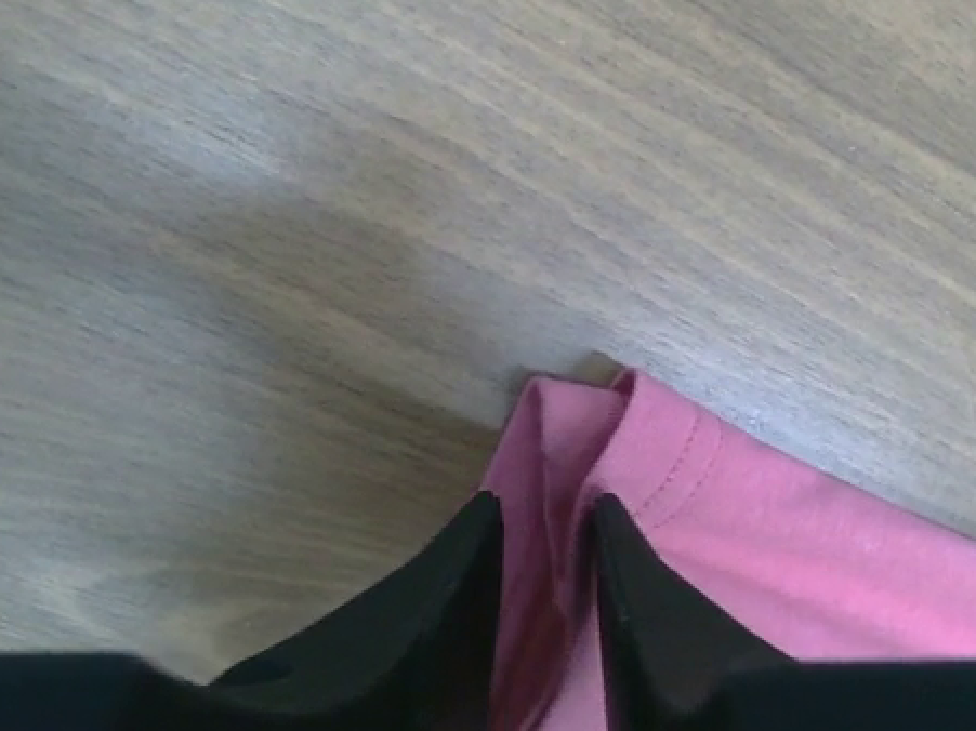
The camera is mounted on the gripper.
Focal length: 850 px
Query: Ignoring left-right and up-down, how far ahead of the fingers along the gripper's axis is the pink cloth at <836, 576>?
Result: 0.6cm.
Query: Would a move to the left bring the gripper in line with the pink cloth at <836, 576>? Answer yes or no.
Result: No.
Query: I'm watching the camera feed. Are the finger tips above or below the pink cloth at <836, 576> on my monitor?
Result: Above.
